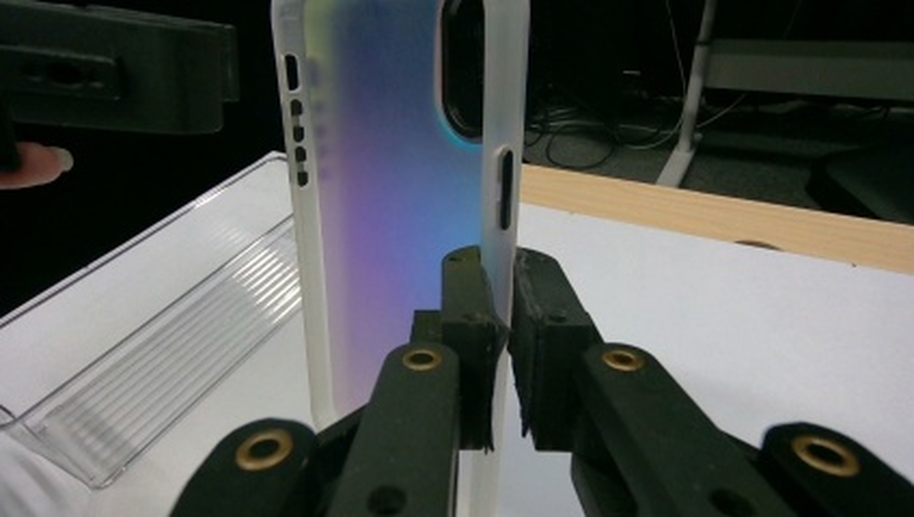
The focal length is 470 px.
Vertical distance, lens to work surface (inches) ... 9.7
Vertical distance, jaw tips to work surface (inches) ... 6.6
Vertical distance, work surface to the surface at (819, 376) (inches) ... 0.0
